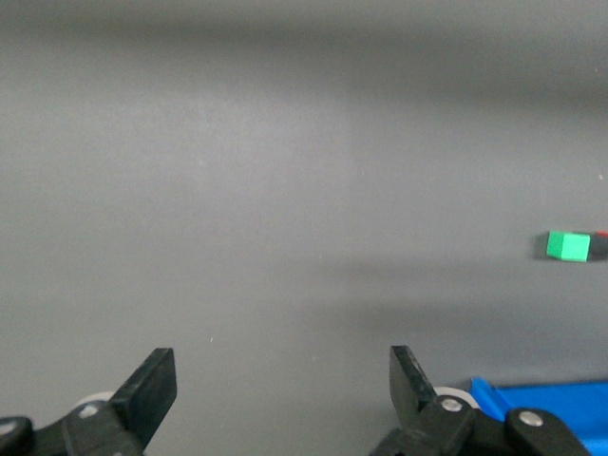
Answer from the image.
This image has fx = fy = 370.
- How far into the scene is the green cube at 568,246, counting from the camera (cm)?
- 50.9 centimetres
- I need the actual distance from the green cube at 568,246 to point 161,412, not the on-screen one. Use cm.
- 56.3 centimetres
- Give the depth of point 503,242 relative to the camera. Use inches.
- 21.4 inches
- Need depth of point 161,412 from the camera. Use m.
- 0.137 metres
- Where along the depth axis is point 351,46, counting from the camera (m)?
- 0.510 metres
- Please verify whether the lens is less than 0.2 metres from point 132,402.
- Yep
